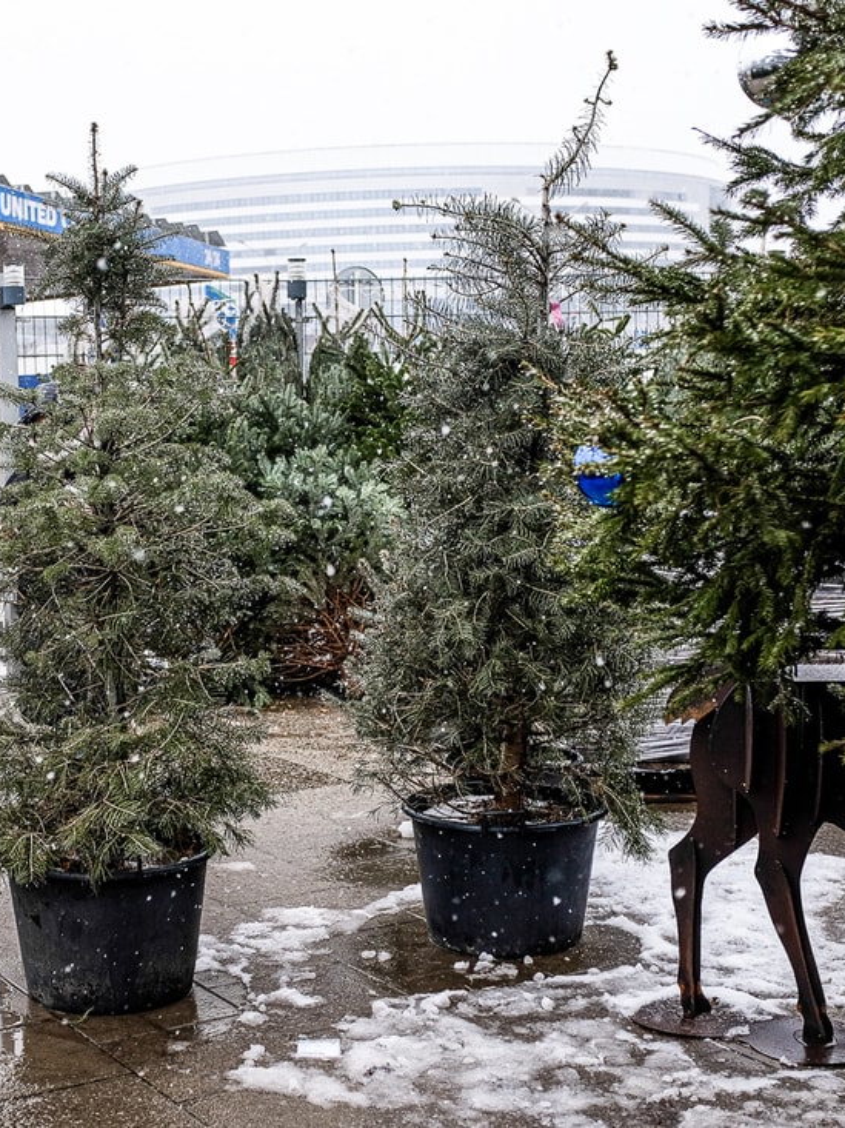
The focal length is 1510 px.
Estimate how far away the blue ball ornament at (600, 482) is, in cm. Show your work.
Endpoints: (578, 447), (613, 505)
True size ≈ 17.9 cm
Size in the image = √((613 - 578)² + (505 - 447)²) = 68 px
Distance = focal length × true size / size in the image = 1510 × 17.9 / 68 = 397.5 cm
